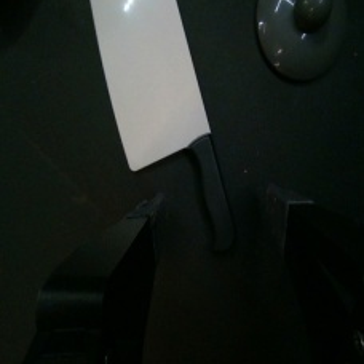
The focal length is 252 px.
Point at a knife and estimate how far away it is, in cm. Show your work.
Pixel: (166, 99)
Edges: (117, 119), (200, 97)
Span in the image = sqrt((200 - 117)^2 + (119 - 97)^2) = 86 px
Actual span: about 5.3 cm
Distance = focal length * actual span / span in the image = 252 * 5.3 / 86 = 15.5 cm
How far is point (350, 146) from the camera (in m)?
0.157
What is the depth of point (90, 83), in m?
0.156
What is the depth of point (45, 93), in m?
0.157
